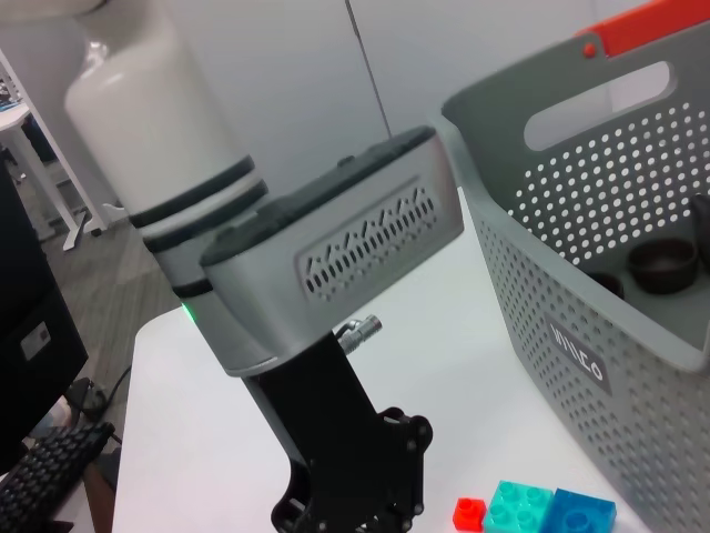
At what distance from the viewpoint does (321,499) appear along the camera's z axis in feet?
0.90

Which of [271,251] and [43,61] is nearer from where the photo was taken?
[271,251]

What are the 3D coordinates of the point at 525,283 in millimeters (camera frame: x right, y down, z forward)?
(84, 8, 346)

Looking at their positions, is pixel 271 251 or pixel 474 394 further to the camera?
pixel 474 394

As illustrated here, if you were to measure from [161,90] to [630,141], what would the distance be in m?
0.35

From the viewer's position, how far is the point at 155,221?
236mm

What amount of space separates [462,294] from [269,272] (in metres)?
0.36

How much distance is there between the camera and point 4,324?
0.81 metres

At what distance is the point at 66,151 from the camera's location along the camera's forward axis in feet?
10.68

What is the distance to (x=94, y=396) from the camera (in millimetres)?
1893

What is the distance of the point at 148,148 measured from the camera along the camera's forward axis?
0.23 m

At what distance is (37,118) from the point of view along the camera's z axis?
316.5 cm

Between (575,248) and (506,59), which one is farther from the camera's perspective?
(506,59)

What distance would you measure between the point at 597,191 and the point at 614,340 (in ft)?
0.78

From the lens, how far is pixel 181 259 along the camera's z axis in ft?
0.78

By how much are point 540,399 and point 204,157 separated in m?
0.29

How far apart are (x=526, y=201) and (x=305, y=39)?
1.262 ft

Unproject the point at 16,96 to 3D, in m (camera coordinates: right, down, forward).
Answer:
(-1.794, -0.896, 3.517)

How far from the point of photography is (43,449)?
916 millimetres

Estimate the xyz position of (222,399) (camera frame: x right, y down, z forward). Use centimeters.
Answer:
(-11.6, 10.8, 55.9)

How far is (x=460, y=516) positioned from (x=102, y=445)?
27.07 inches

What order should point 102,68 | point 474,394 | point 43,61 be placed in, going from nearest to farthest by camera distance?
point 102,68, point 474,394, point 43,61

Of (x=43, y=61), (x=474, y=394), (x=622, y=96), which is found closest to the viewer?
(x=474, y=394)
